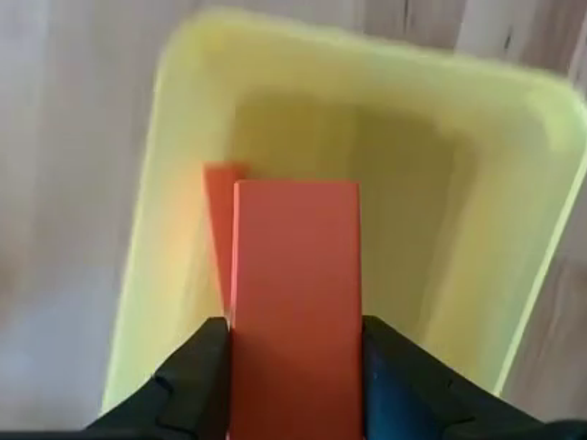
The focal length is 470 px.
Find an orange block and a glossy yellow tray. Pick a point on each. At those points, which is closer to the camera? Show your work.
Orange block: pixel (296, 295), depth ≈ 9.7 cm
Glossy yellow tray: pixel (458, 134), depth ≈ 19.1 cm
Compare the depths: 9.7 < 19.1
Closer: orange block
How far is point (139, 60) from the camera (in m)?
0.207
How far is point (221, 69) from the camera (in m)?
0.201
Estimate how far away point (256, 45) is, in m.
0.162
